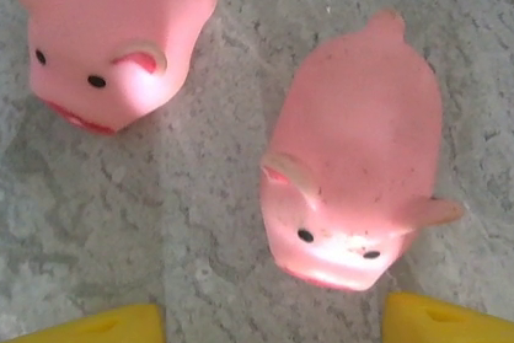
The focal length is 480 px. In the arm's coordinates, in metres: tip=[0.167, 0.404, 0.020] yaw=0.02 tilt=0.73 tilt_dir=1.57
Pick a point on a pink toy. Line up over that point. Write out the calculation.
Pink toy: at (126, 1)
Spot straight below the gripper: (271, 318)
Offset right in the picture: about -0.024 m
Offset up in the picture: about 0.054 m
Picture right, in the arm's axes = (cos(yaw), sin(yaw)) = (cos(0.02), sin(0.02)) = (1.000, 0.020)
Picture up, in the arm's axes = (-sin(yaw), cos(yaw)) = (-0.020, 1.000)
Move = offset right * picture right + offset up * picture up = -0.024 * (1.000, 0.020) + 0.054 * (-0.020, 1.000) = (-0.025, 0.054) m
Goal = tip + move = (0.167, 0.404) + (-0.025, 0.054) = (0.142, 0.458) m
Distance to move = sqrt((-0.025)^2 + 0.054^2) = 0.060 m
Lined up already (within 0.02 m)? 0.060 >= 0.02, so no
